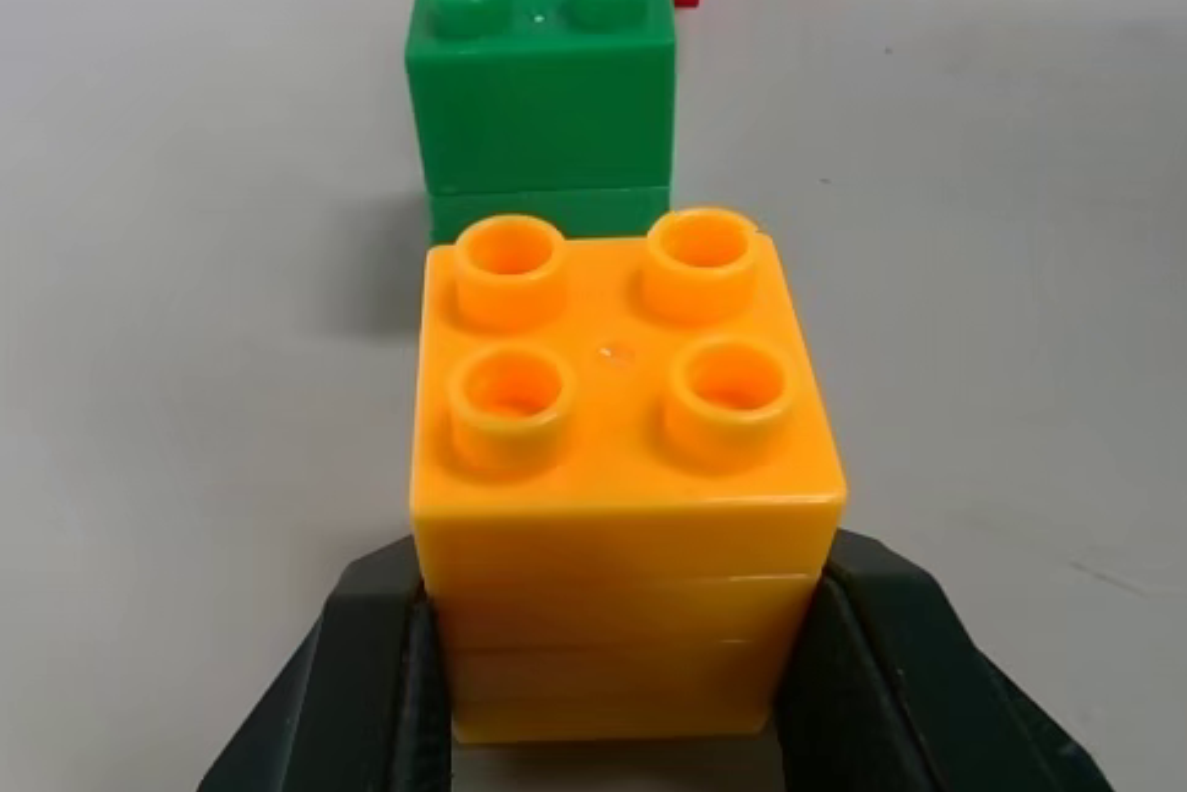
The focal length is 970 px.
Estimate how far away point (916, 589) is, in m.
0.076
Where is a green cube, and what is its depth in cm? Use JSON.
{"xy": [545, 64], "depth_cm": 10.0}
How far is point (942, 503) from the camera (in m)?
0.090
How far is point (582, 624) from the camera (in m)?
0.081
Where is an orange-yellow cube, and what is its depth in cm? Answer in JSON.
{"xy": [619, 467], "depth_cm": 7.2}
